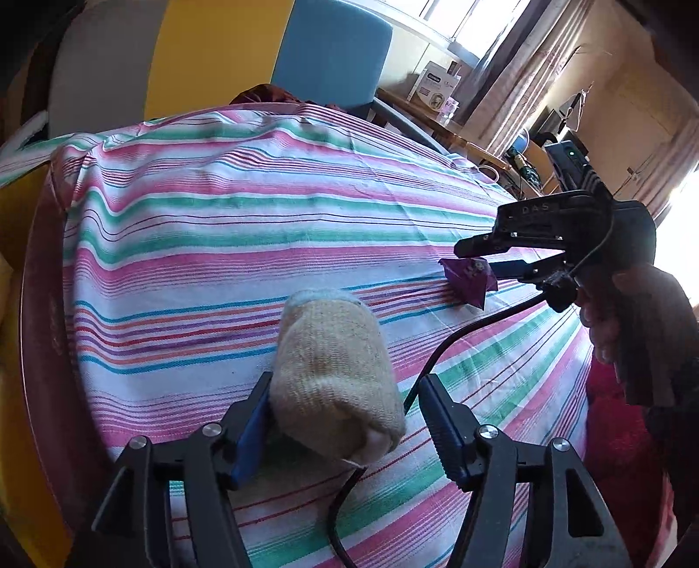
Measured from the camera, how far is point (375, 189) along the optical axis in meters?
0.291

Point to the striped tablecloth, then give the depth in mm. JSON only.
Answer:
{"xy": [219, 227], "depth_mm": 170}

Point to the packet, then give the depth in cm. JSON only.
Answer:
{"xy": [469, 280], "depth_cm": 21.4}

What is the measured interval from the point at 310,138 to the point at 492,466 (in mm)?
360

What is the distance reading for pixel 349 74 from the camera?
64.3cm

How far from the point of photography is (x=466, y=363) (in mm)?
187

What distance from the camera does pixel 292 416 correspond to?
0.090 m

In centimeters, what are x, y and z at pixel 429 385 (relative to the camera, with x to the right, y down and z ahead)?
(3.3, 3.2, 10.1)

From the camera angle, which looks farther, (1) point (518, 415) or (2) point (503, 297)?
(2) point (503, 297)

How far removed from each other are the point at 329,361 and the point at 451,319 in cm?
14.4

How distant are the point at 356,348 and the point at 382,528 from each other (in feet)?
0.310

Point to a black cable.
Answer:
(441,348)

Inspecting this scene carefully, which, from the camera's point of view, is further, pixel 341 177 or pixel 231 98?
pixel 231 98

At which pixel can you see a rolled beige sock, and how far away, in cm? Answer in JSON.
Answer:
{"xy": [331, 372], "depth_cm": 9.6}

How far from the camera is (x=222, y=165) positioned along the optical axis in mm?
200

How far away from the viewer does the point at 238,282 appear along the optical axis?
0.152 meters

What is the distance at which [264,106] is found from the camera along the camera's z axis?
31.3 cm

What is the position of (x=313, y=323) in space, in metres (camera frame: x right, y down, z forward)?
(-0.014, 0.007, 0.109)

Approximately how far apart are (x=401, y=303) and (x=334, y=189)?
0.139 m

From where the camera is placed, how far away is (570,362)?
255 mm

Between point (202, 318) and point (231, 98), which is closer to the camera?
point (202, 318)

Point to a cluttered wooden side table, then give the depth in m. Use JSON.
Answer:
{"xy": [433, 120], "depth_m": 0.771}
